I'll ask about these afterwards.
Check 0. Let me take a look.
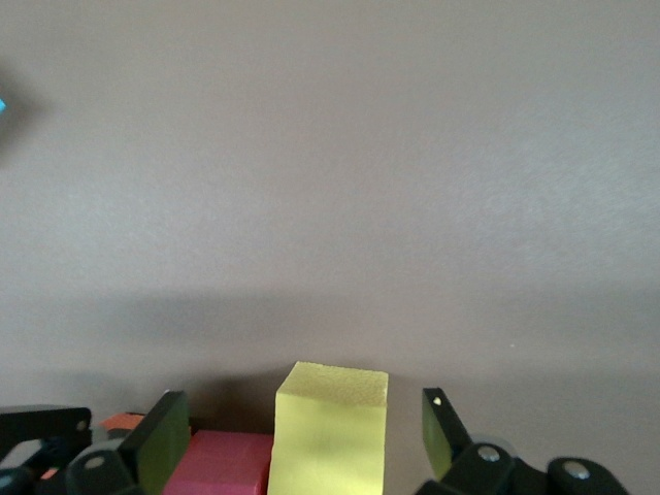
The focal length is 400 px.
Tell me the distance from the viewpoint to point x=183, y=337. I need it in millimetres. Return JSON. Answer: {"value_mm": 273}
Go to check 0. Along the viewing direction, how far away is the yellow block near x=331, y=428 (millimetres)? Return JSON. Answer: {"value_mm": 196}
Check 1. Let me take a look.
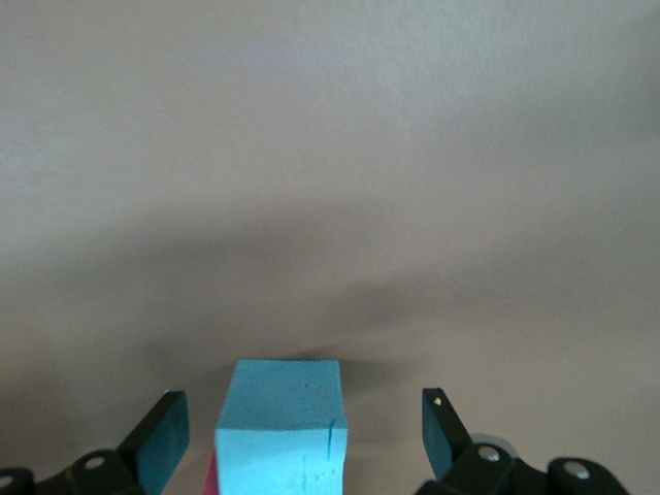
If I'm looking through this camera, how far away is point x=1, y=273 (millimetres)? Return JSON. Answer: {"value_mm": 212}
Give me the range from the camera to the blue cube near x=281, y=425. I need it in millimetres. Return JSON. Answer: {"value_mm": 178}
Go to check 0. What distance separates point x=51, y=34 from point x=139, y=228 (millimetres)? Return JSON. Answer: {"value_mm": 159}
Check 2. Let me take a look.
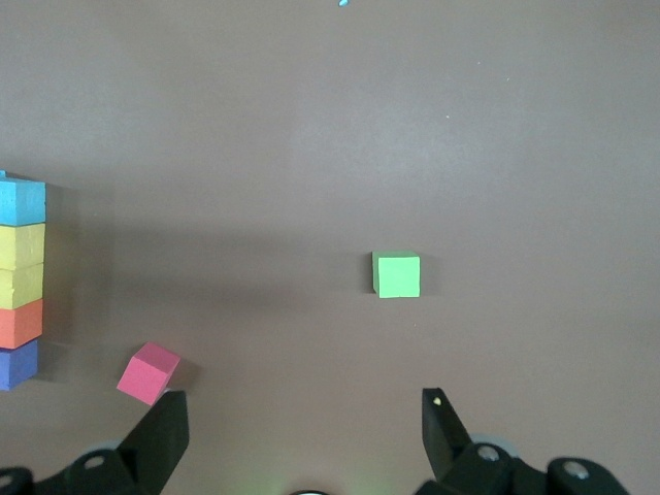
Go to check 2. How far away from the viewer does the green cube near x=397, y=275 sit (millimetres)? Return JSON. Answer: {"value_mm": 573}
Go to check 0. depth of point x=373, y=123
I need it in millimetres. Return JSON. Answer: {"value_mm": 259}
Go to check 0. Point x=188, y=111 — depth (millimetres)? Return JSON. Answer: {"value_mm": 275}
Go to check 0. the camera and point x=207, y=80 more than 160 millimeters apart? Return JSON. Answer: {"value": true}
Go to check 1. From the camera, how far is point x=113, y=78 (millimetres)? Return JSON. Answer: {"value_mm": 189}
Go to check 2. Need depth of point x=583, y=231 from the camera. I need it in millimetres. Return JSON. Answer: {"value_mm": 622}
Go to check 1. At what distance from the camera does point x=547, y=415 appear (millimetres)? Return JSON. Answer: {"value_mm": 250}
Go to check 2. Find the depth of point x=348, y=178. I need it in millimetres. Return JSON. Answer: {"value_mm": 608}
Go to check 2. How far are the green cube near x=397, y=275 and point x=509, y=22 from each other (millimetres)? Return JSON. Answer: {"value_mm": 401}
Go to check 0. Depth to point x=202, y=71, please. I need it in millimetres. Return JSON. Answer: {"value_mm": 274}
